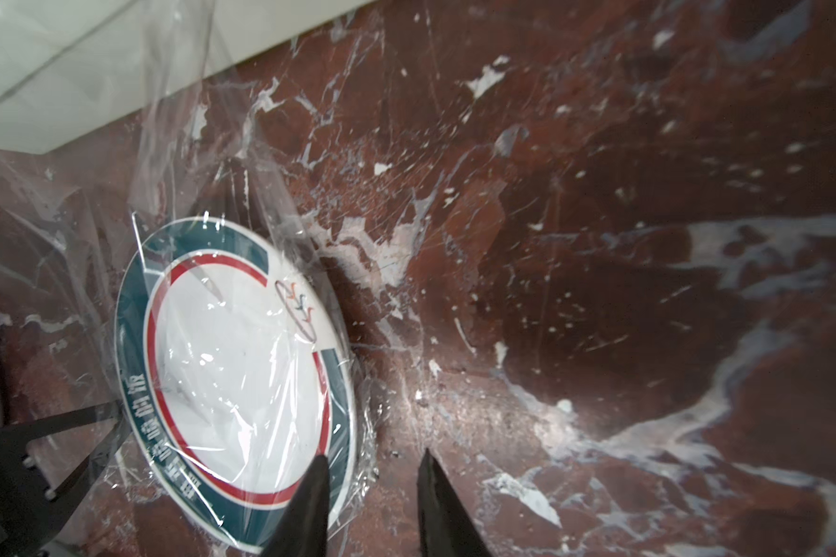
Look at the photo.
the plastic wrap at pixel <241, 374> forward separation from the fingertips along the approach axis - 8.3 centimeters
sideways move to the plastic wrap at pixel <241, 374> - 7.8 centimeters to the left
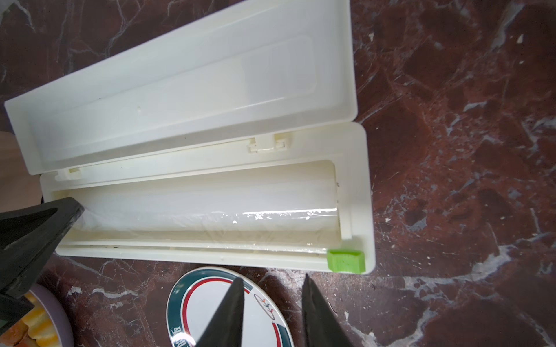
the plastic wrap at pixel <225, 210> forward separation from the fingertips along the approach axis - 6.7 centimeters
sideways move to the plastic wrap at pixel <225, 210> - 3.9 centimeters to the left
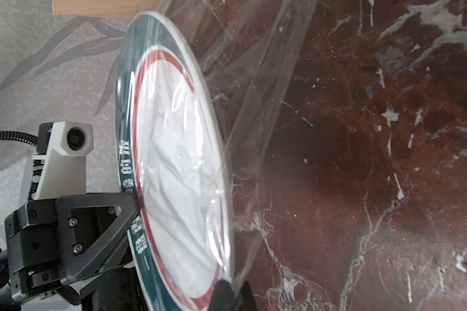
the plate at pixel <178, 177> forward separation from the fingertips along the approach axis - 8.5 centimeters
sideways move to the plate at pixel <178, 177> - 3.3 centimeters to the left
